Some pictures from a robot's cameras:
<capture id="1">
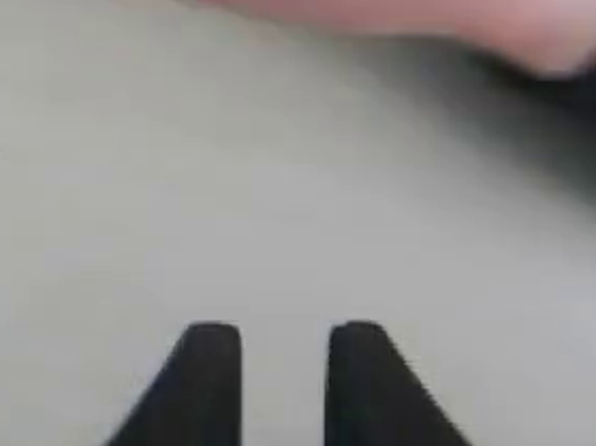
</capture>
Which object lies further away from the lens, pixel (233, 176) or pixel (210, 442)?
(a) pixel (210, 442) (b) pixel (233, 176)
b
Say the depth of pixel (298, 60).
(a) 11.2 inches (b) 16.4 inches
a
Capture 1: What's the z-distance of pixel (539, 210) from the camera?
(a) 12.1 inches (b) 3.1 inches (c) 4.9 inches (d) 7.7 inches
a
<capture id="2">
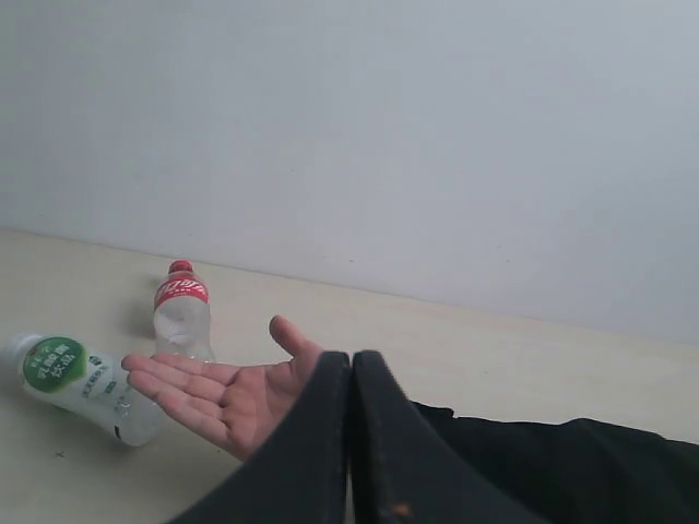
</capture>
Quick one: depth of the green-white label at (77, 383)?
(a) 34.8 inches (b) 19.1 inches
b
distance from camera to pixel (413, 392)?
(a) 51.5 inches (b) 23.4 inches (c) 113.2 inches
b
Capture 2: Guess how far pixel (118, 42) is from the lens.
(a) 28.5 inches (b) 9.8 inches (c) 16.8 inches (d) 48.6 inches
a
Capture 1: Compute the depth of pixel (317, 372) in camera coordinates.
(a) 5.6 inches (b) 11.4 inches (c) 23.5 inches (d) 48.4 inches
b
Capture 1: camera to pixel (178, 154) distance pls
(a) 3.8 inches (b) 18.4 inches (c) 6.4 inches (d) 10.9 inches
d
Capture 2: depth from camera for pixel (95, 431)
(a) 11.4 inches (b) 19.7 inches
b
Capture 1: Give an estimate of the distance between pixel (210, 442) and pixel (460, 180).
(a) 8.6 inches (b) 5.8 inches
a
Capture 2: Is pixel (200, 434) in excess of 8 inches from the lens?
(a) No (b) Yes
b
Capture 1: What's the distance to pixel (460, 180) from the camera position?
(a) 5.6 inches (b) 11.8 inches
b
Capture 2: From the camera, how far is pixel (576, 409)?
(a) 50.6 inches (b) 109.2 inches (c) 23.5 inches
c
